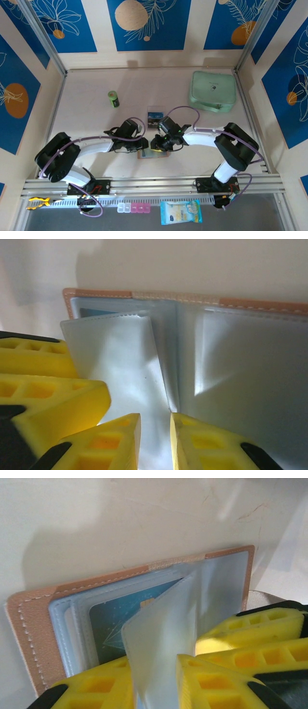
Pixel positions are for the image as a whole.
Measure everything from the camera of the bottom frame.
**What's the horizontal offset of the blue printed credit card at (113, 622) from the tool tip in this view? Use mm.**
Left: 19 millimeters

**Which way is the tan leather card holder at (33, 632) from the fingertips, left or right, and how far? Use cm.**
Left: 4.4 centimeters

